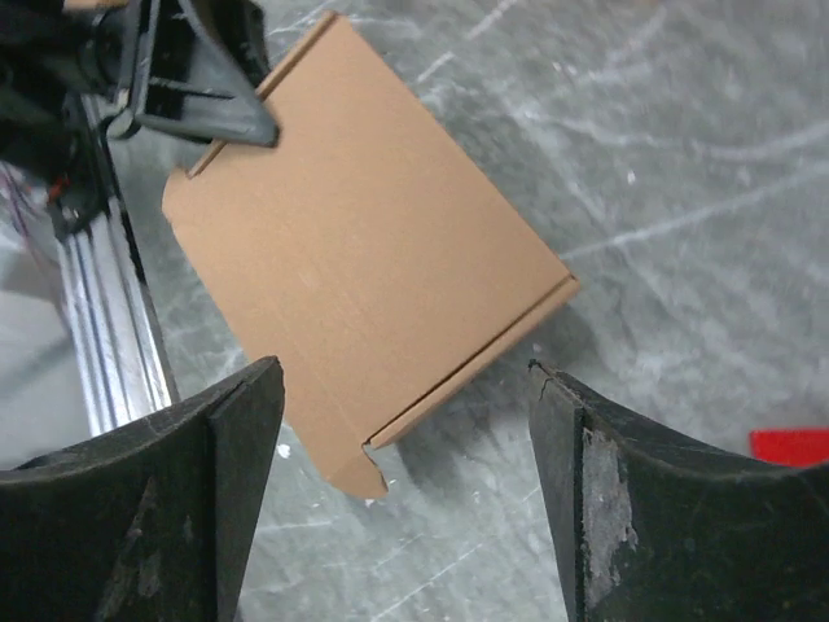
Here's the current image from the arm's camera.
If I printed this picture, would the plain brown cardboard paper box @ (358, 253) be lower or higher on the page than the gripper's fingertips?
higher
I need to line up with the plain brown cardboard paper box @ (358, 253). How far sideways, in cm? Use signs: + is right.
-3.2
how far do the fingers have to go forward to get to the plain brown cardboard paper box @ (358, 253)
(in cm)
10.8
